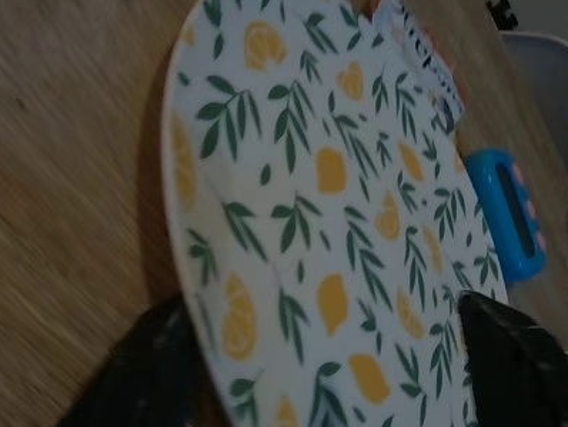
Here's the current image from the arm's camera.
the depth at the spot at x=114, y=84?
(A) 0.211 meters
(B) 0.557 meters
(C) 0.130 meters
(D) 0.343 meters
C
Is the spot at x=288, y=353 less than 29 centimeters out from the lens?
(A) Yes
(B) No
A
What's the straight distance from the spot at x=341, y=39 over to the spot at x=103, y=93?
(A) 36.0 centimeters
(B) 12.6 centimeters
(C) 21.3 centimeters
B
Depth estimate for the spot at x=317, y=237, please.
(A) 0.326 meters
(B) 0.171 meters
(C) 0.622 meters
B
